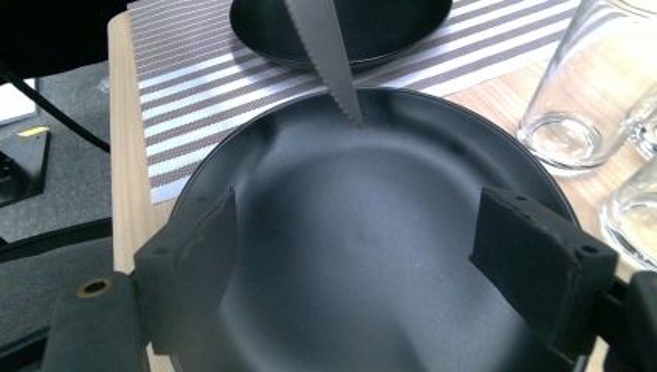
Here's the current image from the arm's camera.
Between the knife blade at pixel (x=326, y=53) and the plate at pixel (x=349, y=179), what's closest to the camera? The knife blade
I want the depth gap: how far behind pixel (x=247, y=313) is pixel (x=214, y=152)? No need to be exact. 0.04 meters
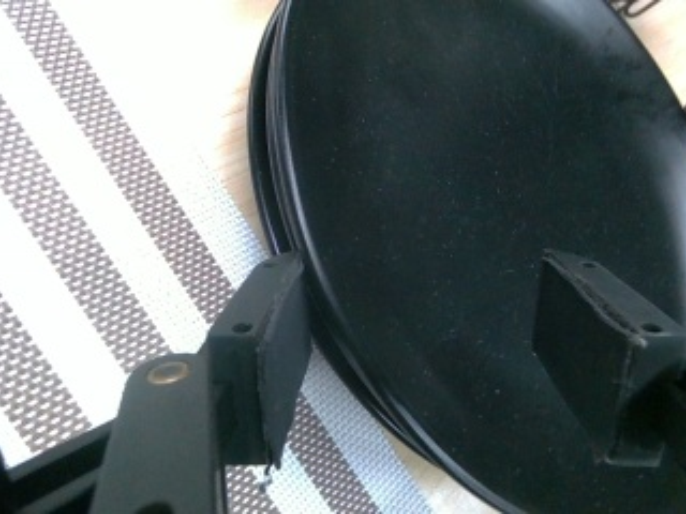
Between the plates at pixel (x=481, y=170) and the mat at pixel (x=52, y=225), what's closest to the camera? The mat
